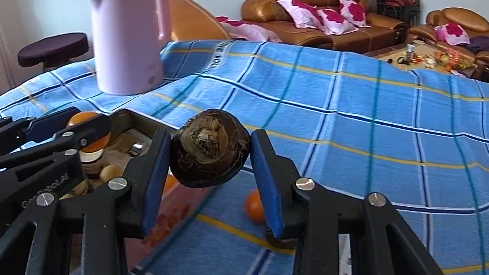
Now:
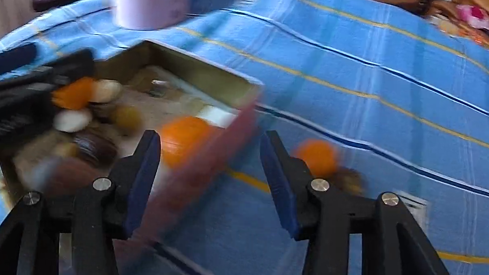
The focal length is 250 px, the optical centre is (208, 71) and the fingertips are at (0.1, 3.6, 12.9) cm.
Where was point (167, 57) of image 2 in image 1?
[142, 122]
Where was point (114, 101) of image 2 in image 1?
[99, 161]
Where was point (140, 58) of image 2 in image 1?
[120, 123]
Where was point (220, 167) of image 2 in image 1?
[187, 212]
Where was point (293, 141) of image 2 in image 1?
[249, 187]
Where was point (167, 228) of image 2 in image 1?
[144, 258]
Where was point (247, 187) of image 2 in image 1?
[211, 226]
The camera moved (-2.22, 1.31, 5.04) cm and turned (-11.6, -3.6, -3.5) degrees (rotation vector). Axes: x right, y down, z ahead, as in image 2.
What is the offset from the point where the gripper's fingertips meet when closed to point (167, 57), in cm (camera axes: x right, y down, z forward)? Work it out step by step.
Match in image 1: (142, 122)
Lens distortion: too large to triangulate
Depth by eye ~ 26.7 cm
Right of the camera ~ -4.5 cm
Down from the camera ~ -1.4 cm
From the fingertips = (right, down, depth) - fingertips = (-4.5, -1.4, 26.7) - (0.1, 3.6, 12.9) = (-4.6, -5.0, 13.8) cm
Between the fingers? no
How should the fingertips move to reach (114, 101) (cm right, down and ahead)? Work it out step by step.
Match in image 1: (99, 161)
Lens distortion: too large to triangulate
Depth by eye ~ 21.6 cm
Right of the camera ~ -8.6 cm
Down from the camera ~ 2.8 cm
From the fingertips = (right, down, depth) - fingertips = (-8.6, 2.8, 21.6) - (0.1, 3.6, 12.9) = (-8.7, -0.8, 8.7) cm
Between the fingers? no
